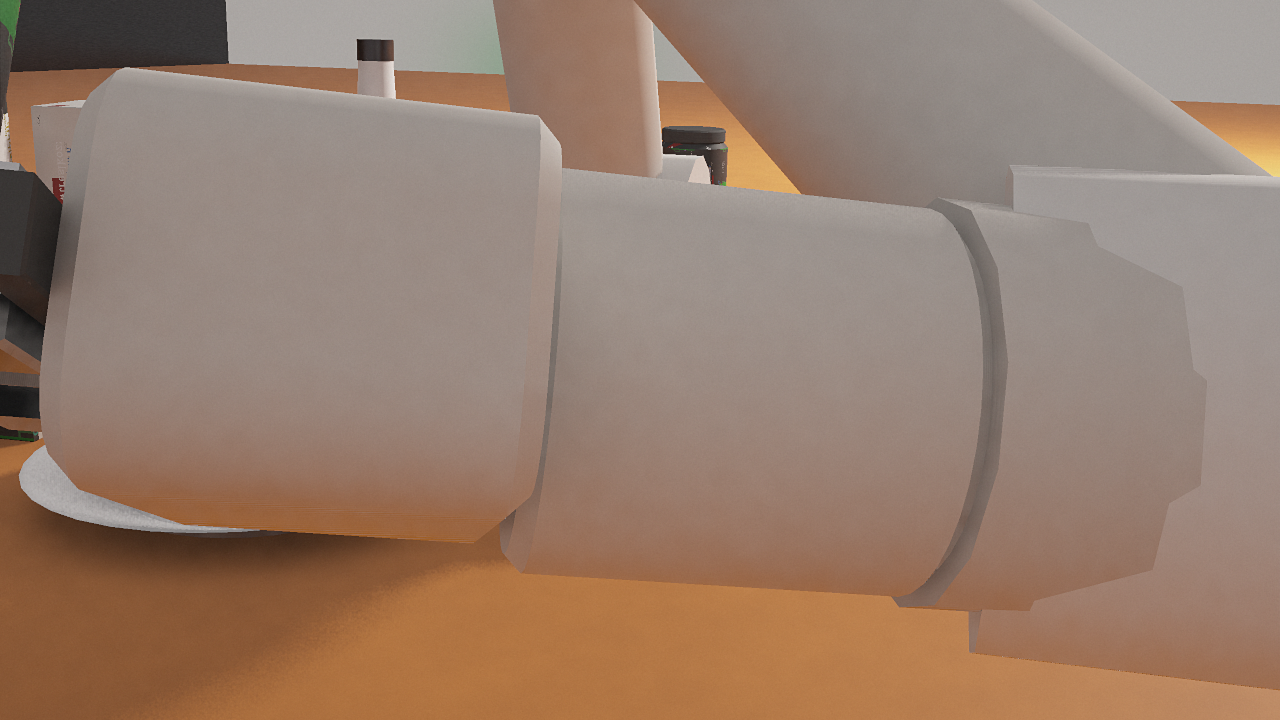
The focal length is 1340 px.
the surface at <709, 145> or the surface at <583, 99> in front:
the surface at <583, 99>
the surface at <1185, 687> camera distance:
53 cm
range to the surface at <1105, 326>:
21 cm
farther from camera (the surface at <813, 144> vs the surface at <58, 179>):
the surface at <58, 179>
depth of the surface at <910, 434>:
20 cm
